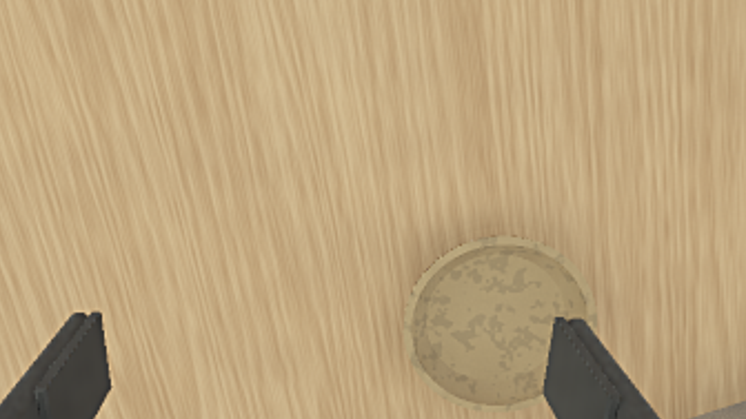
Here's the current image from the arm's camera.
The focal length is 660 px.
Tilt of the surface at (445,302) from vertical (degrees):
90 deg
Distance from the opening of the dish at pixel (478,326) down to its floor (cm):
0.6 cm
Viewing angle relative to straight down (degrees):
12 deg
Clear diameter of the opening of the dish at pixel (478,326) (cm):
4.7 cm
